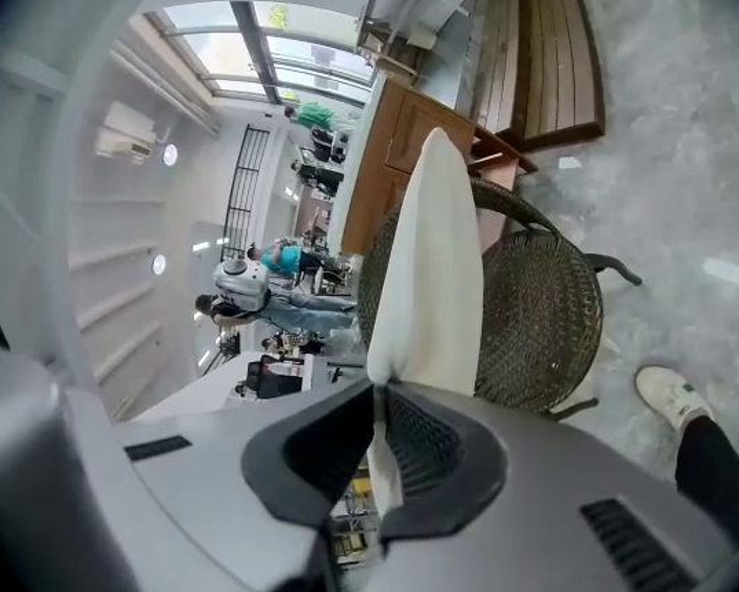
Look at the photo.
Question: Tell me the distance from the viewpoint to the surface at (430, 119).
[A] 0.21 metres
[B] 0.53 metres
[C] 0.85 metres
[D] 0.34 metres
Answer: B

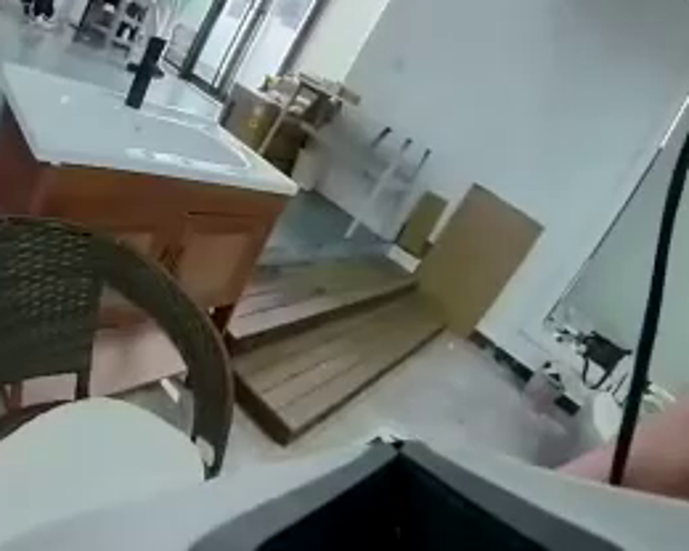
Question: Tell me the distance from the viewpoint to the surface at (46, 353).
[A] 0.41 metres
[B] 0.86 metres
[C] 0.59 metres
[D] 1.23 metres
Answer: C

